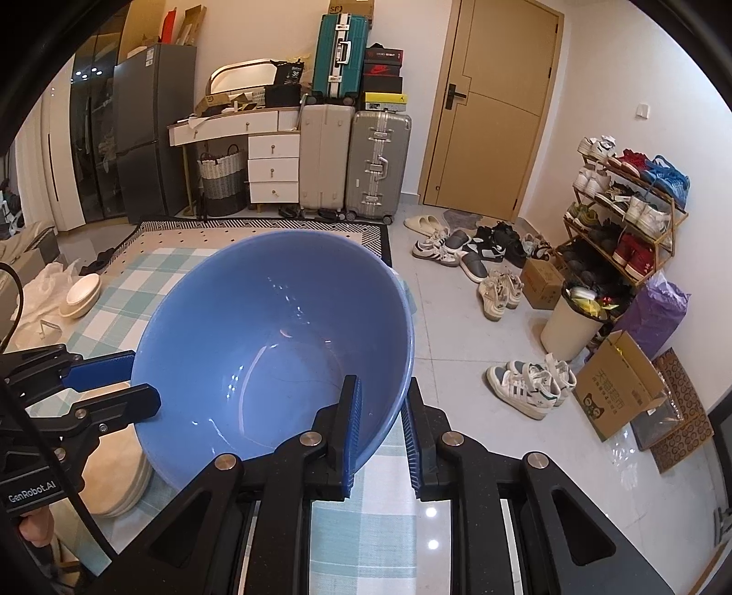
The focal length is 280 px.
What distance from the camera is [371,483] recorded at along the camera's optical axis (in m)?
0.315

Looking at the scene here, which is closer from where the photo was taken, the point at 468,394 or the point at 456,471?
the point at 456,471

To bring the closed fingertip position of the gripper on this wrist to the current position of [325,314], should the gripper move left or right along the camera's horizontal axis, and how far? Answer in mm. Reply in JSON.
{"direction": "left", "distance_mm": 39}

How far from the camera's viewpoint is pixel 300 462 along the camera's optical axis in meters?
0.070

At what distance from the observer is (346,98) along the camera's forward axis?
4.829ft

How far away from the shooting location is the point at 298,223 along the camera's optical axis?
75.48 inches

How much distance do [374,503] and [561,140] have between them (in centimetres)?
307.0

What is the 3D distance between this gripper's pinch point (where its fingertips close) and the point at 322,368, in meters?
0.074

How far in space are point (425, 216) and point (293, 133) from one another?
1203mm

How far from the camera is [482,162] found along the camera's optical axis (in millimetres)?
2229

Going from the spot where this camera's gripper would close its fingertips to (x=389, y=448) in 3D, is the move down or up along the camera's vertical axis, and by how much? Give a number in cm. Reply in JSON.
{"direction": "down", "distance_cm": 14.5}

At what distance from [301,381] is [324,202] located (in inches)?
79.20

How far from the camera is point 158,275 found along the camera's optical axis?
1.865 ft

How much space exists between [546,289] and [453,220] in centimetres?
119.2

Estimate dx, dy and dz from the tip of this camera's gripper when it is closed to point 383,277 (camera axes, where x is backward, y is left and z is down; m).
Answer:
(-0.028, -0.001, -0.058)

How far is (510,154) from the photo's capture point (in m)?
2.137

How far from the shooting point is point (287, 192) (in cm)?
189.4

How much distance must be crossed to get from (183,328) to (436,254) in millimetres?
1672

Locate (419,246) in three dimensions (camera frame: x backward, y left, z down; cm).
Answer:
(-173.9, -25.4, -44.0)

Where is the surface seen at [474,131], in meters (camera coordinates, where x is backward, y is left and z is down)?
(-2.015, -0.855, -1.652)

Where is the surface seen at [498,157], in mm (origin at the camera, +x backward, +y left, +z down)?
(-2169, -1125, -1496)

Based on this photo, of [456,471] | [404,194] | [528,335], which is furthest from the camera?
[404,194]

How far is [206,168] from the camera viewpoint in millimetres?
1643

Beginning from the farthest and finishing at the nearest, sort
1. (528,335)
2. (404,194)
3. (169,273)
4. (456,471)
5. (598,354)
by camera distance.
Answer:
(404,194), (528,335), (598,354), (169,273), (456,471)

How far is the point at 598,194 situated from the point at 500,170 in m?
1.366

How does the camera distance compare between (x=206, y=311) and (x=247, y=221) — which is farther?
(x=247, y=221)

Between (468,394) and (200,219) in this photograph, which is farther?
(200,219)
